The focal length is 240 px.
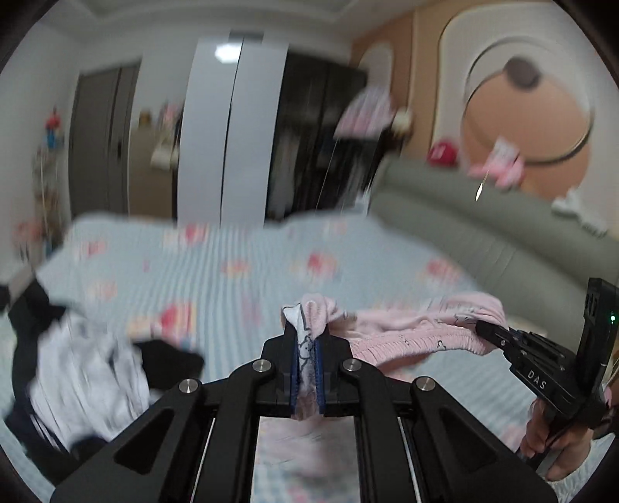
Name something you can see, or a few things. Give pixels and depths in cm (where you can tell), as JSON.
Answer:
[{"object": "grey padded headboard", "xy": [484, 232], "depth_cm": 75.4}, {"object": "pink garment", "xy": [418, 329]}, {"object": "blue checked bedspread", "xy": [248, 271], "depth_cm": 83.2}]

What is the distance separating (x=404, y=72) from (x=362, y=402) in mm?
1945

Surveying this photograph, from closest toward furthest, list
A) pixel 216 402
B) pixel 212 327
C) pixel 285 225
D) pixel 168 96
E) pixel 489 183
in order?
pixel 216 402
pixel 212 327
pixel 489 183
pixel 285 225
pixel 168 96

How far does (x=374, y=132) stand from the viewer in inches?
56.25

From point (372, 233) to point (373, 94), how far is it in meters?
1.179

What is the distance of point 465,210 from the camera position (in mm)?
845

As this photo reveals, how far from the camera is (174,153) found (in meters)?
1.503

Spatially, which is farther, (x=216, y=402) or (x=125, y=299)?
(x=125, y=299)

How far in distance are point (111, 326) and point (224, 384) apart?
635 mm

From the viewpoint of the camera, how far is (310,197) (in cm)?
194.6

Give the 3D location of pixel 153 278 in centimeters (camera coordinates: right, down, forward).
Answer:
(-52.0, 7.4, 69.9)

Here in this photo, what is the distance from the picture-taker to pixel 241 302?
0.679 m

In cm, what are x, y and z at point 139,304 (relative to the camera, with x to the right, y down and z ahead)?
(-48.6, 13.9, 56.7)

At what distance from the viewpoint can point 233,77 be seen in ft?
4.477

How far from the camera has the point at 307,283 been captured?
80.2 cm

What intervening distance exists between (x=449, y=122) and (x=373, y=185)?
0.652 metres

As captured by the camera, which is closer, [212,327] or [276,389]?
[276,389]

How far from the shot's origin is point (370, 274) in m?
0.843
